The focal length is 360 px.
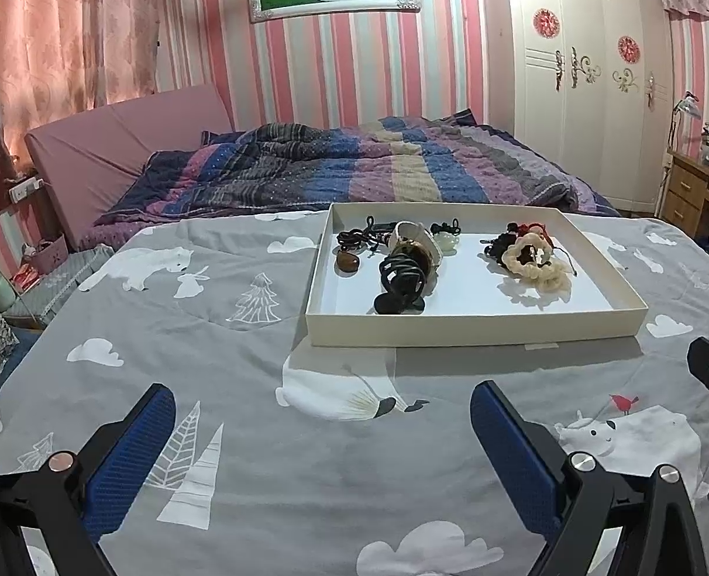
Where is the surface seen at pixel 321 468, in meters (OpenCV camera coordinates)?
(-0.018, 0.112, 0.203)

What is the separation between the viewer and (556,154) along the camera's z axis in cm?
219.2

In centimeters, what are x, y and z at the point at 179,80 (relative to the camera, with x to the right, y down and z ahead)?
(-125.5, -154.9, 212.5)

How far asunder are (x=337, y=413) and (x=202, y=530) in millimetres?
121

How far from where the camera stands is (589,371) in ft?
0.833

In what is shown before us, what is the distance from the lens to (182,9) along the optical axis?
76.21 inches

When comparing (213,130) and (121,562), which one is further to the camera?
(213,130)

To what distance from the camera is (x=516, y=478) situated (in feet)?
0.255

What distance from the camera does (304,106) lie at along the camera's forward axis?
8.816 feet

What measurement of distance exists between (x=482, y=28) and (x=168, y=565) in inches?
128.29

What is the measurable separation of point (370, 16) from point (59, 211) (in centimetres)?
253.1

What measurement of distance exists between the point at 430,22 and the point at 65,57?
2514 millimetres

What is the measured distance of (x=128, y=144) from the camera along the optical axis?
1.495 metres

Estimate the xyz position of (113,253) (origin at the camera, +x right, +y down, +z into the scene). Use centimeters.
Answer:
(-92.6, -13.4, 116.7)

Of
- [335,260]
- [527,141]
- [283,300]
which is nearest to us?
[283,300]

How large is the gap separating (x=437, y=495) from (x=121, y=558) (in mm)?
195

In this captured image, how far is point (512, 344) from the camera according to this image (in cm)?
28.8

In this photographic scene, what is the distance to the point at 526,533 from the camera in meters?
0.156

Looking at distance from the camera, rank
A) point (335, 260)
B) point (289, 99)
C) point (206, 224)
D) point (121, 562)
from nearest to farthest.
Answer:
point (121, 562), point (335, 260), point (206, 224), point (289, 99)

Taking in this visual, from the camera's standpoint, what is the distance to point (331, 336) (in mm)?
287

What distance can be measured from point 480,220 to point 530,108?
2.203 m

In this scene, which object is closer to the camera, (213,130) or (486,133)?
(486,133)

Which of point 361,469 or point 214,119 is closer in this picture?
point 361,469
